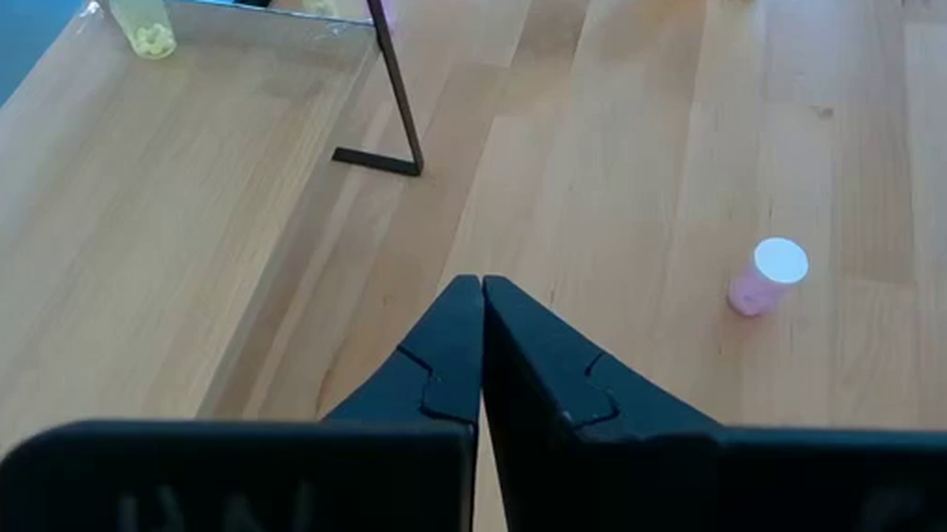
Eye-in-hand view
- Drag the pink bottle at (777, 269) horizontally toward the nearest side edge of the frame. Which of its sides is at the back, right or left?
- left
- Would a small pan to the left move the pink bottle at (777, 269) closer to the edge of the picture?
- yes
